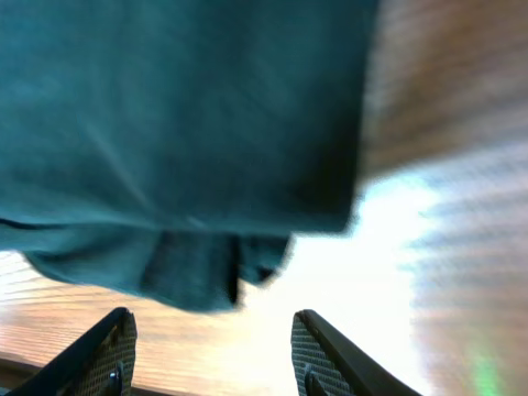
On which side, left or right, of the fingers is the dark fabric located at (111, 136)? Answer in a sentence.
To bring the tool in line with the dark fabric located at (111, 136), nudge it left.
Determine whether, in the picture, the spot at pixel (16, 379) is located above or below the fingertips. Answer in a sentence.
In the picture, the spot at pixel (16, 379) is below the fingertips.
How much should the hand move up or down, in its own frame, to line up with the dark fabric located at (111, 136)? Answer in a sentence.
Looking through the wrist camera, the vertical separation between the gripper's forward line and the dark fabric located at (111, 136) is 0.040 meters up.
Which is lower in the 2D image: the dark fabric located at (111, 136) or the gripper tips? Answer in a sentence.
The gripper tips are lower in the 2D image.
